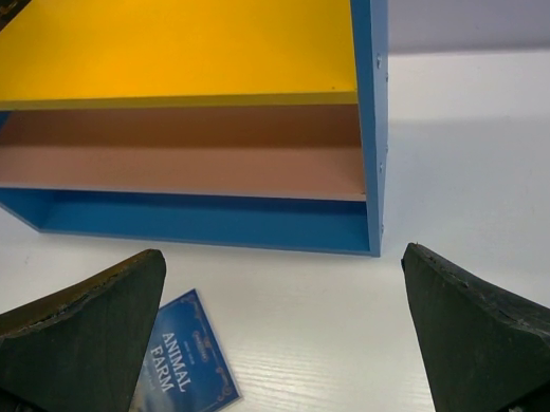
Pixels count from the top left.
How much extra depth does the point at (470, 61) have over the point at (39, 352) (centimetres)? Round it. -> ~55 cm
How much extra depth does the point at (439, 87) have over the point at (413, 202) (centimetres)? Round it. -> ~9 cm
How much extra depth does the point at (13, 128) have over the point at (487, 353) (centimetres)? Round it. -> ~47 cm
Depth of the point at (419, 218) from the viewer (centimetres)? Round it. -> ~51 cm
